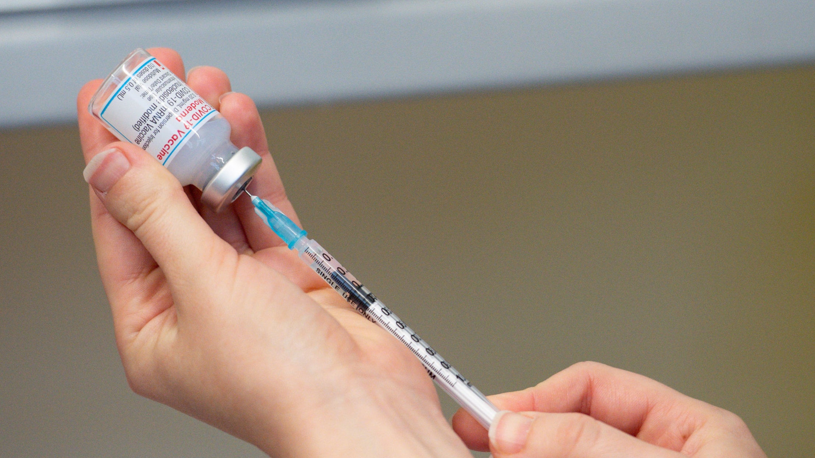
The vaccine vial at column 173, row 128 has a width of 20 millimeters.
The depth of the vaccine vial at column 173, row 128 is 318 millimeters.
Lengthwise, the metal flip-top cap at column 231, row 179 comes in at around 20 millimeters.
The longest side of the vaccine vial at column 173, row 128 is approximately 48 millimeters.
